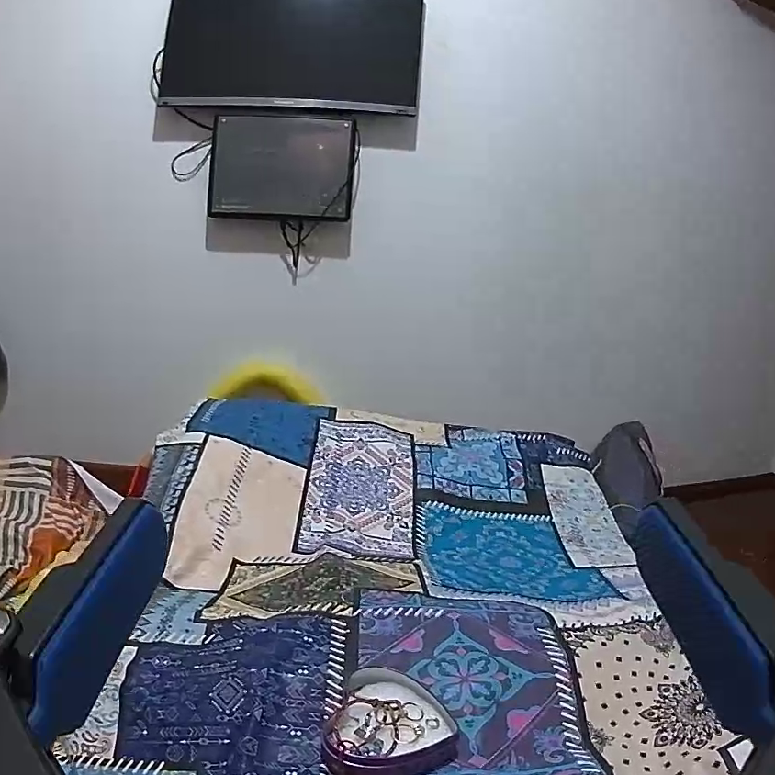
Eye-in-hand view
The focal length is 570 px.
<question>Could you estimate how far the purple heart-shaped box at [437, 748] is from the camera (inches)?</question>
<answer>That's 13.2 in.</answer>
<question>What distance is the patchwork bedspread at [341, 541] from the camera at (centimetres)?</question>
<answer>Roughly 73.6 cm.</answer>
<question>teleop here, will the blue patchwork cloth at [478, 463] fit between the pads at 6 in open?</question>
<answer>no</answer>
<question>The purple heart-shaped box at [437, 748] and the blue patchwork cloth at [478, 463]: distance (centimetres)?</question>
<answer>That's roughly 64.4 cm.</answer>
